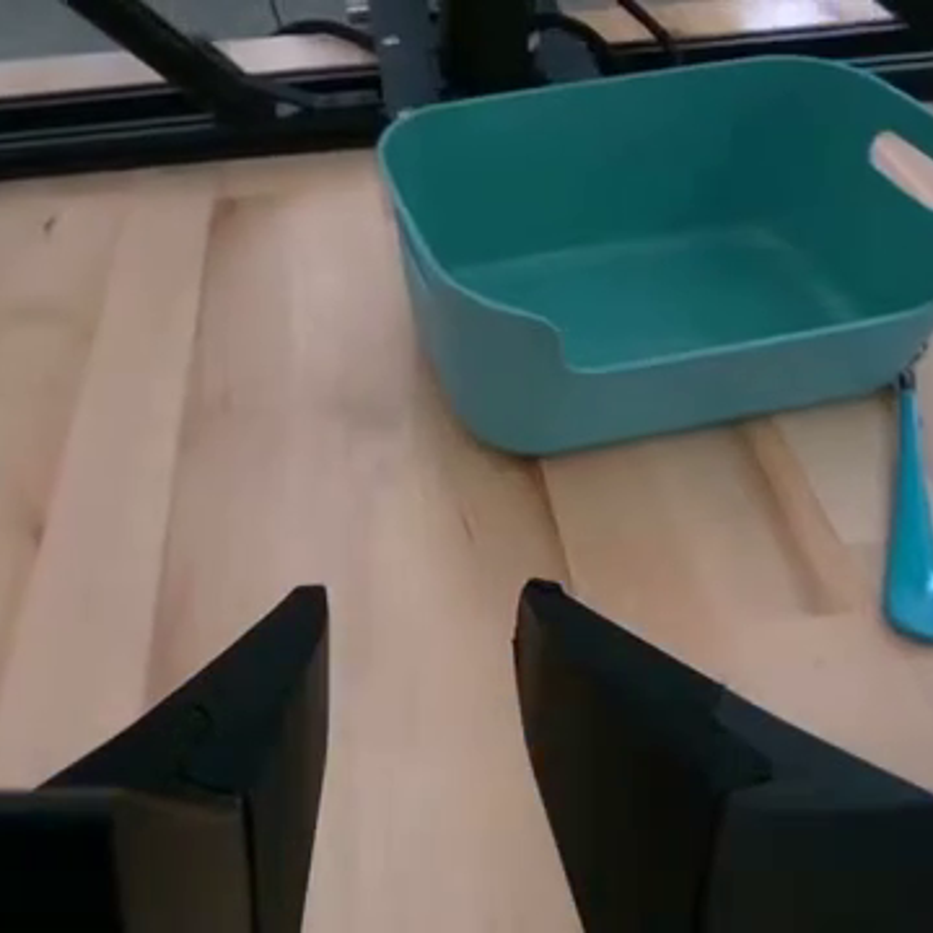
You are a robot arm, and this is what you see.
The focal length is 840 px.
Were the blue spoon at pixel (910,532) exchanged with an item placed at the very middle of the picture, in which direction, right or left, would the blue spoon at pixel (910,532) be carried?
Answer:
Left
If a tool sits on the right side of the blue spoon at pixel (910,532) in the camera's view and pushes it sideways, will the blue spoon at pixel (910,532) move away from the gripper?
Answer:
No
